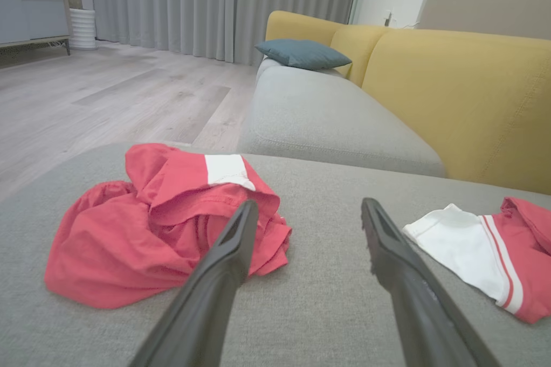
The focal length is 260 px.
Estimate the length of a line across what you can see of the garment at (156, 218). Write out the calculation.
True size ≈ 19.4 cm
Opposite edges: (52, 242), (274, 193)
Apparent size = sqrt((274 - 52)^2 + (242 - 193)^2) = 227 px
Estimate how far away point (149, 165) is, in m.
0.268
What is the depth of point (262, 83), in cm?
112.0
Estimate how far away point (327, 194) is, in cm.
36.3
